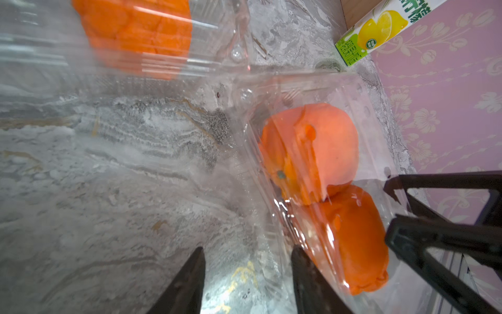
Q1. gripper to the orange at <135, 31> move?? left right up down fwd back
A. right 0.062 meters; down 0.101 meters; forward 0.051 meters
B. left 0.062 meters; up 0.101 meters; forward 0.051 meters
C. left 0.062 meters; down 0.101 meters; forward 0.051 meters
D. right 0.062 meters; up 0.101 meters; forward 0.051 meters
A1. B. left 0.062 meters; up 0.101 meters; forward 0.051 meters

